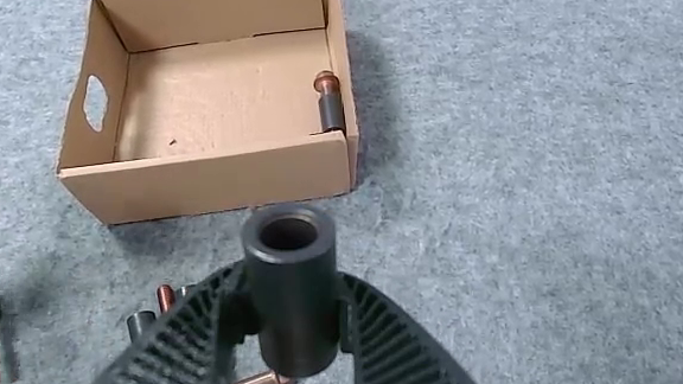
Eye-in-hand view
Input: Along whichever side is longest, how long is the black sleeve? (in mm) No need to be exact.
Output: Approximately 44 millimetres
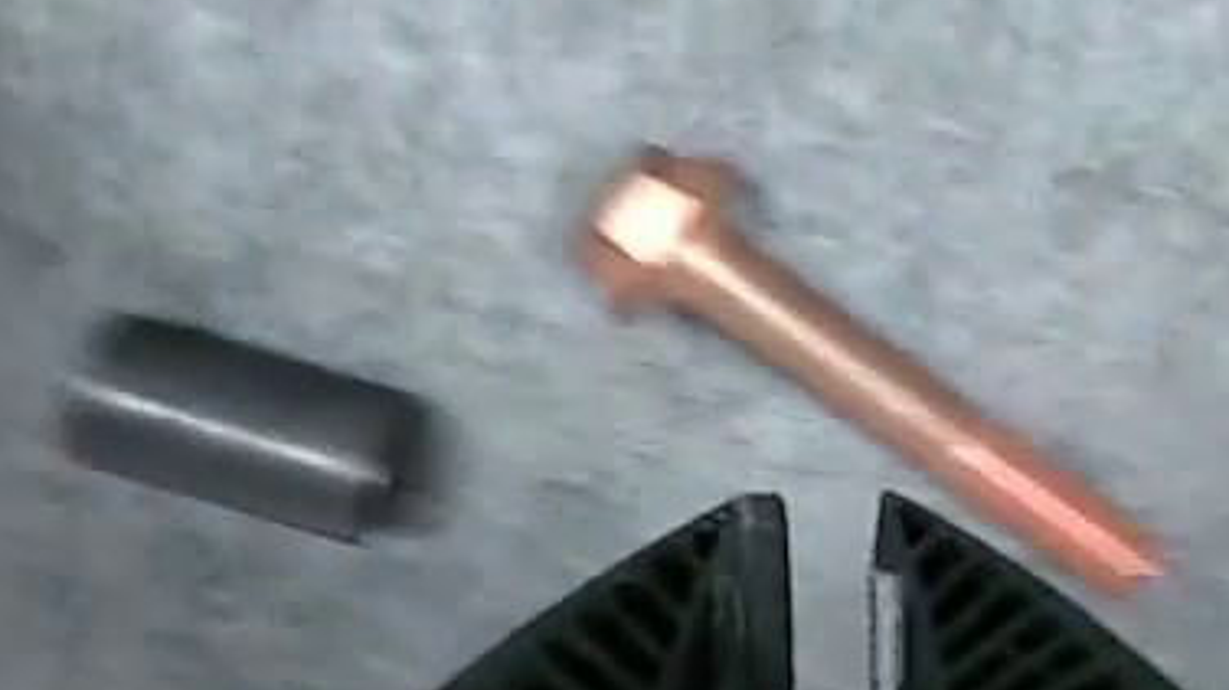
Input: Along whichever side is longest, how long is the loose sleeve? (in mm) No need to be exact.
Output: Approximately 41 millimetres
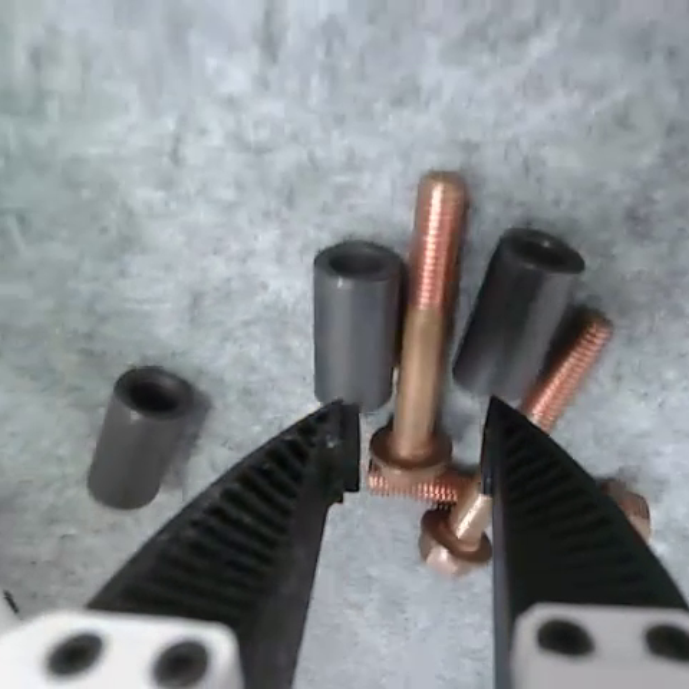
Input: Along whichever side is longest, how long is the lone sleeve? (in mm) No need to be exact.
Output: Approximately 36 millimetres
